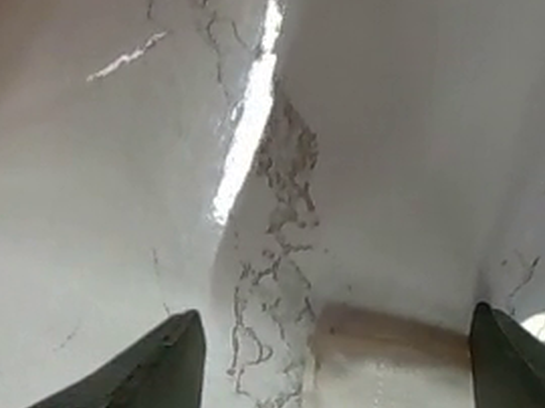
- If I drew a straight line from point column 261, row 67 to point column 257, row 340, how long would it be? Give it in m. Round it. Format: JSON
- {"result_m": 0.06}
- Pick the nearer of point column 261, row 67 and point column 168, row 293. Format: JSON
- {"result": "point column 261, row 67"}
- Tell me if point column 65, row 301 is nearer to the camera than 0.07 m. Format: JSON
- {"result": false}
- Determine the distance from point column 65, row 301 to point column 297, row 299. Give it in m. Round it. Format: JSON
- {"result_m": 0.05}
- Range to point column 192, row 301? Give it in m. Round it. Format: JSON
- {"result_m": 0.16}
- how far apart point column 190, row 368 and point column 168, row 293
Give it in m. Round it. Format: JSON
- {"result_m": 0.03}
